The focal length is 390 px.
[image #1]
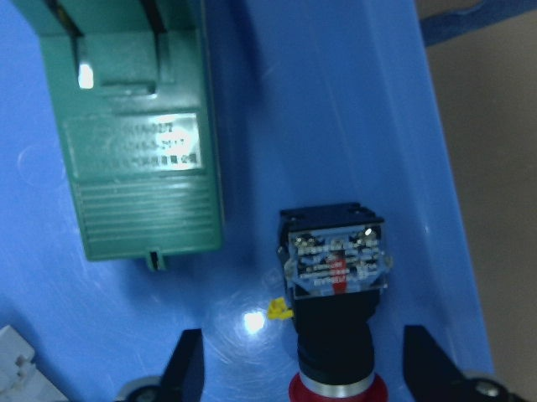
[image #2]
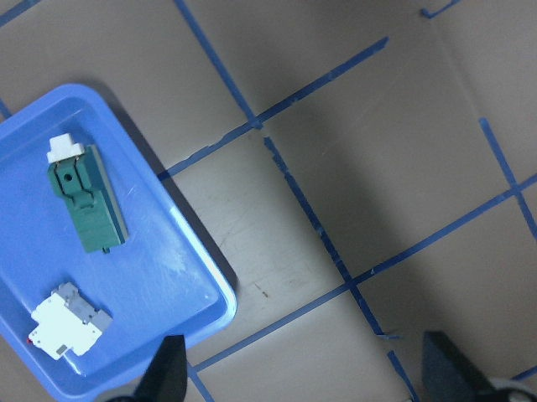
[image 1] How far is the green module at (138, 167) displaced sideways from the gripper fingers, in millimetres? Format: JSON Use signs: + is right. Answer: {"right_mm": -51}
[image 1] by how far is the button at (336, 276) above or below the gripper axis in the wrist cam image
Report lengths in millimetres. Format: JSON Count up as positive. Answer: {"up_mm": 35}
